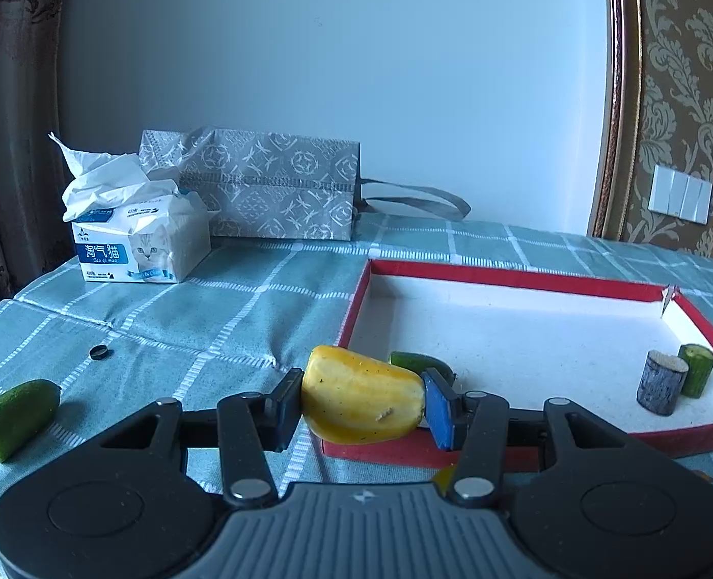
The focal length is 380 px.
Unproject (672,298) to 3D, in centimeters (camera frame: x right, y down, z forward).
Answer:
(31.5, 1.0, 28.4)

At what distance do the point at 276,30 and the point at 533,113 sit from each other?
51.3 centimetres

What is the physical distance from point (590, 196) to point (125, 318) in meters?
0.709

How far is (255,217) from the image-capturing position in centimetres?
42.4

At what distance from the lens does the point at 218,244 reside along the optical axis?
1.430 ft

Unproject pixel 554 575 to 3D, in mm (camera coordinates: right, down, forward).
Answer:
(28, 41, 37)

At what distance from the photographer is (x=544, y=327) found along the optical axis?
0.287 m

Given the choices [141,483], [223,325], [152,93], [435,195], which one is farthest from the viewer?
[152,93]

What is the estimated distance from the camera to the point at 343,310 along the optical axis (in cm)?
30.8

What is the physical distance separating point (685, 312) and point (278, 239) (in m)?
0.453

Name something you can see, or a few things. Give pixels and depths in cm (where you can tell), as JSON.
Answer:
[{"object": "small black ring", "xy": [99, 352]}, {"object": "cut green fruit", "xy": [12, 416]}, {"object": "red-rimmed white tray", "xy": [520, 274], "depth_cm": 31.4}, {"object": "tissue box", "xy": [138, 241], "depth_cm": 31.4}]

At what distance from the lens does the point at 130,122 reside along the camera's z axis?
70.5 centimetres

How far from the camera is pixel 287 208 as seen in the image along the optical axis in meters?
0.429

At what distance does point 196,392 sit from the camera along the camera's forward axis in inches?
8.48

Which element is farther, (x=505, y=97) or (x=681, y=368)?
(x=505, y=97)

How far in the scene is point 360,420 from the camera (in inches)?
5.14

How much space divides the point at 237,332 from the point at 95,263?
197 millimetres

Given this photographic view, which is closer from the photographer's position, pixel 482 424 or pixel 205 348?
pixel 482 424
